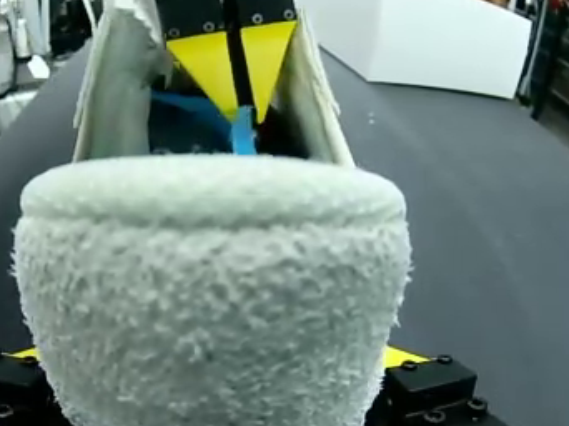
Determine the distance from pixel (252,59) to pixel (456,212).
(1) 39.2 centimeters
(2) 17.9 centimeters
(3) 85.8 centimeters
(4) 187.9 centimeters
2
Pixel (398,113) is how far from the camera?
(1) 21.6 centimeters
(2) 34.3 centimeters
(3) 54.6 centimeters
2
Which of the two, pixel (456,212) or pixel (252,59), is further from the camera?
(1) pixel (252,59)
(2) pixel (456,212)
2
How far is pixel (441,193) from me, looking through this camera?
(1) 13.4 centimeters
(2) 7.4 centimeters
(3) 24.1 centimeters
3
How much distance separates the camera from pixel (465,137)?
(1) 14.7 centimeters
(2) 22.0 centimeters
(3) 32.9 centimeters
3
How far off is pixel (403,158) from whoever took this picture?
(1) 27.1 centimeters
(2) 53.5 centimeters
1
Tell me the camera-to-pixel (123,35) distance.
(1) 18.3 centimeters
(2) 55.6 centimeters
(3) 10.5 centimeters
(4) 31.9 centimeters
3
